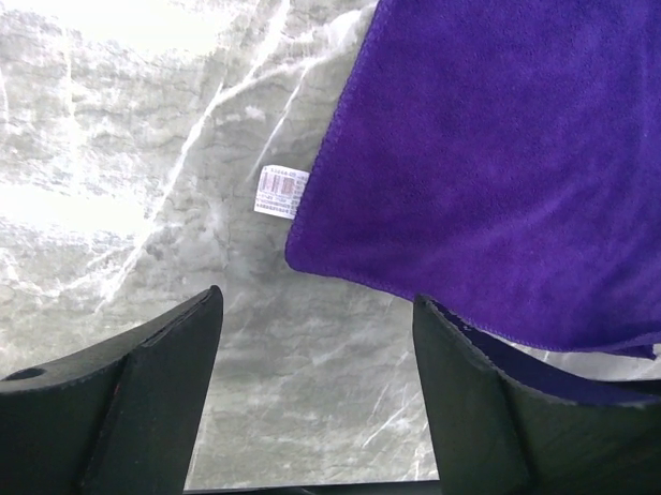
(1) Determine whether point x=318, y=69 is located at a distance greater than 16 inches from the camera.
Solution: nope
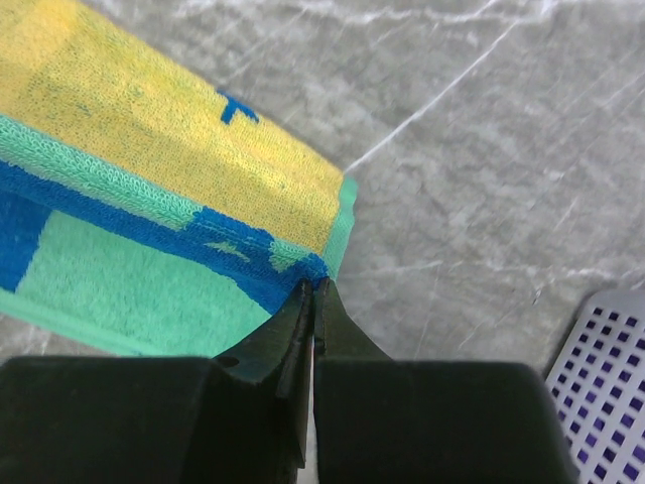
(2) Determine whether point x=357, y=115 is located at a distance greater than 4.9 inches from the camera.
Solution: yep
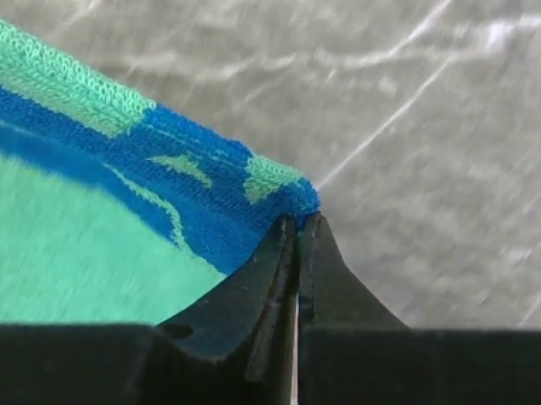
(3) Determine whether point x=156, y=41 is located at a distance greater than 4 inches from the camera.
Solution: yep
